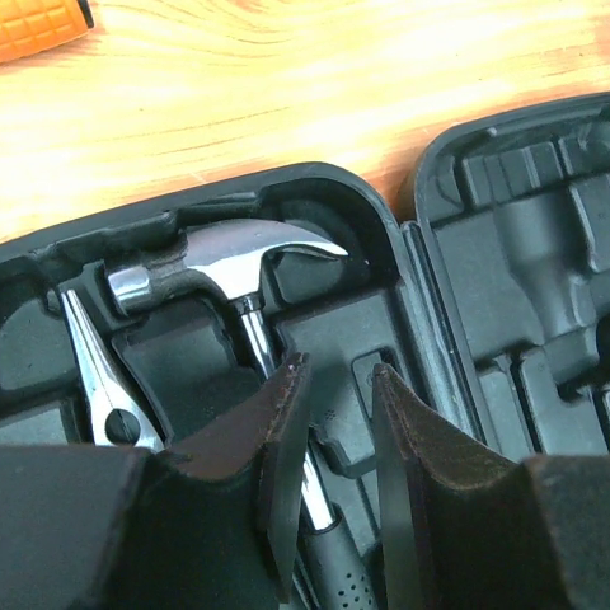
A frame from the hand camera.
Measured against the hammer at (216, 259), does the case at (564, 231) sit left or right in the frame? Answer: Right
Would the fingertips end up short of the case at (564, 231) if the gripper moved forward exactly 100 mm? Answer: No
